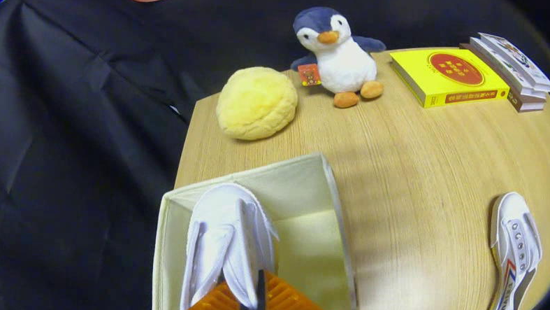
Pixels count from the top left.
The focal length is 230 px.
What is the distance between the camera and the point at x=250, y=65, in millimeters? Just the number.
702
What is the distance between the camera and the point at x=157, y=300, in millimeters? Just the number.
161
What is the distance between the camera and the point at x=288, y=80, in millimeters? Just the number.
410
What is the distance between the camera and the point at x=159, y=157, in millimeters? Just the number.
871
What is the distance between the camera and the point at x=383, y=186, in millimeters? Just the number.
320
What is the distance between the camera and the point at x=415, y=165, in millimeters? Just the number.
316
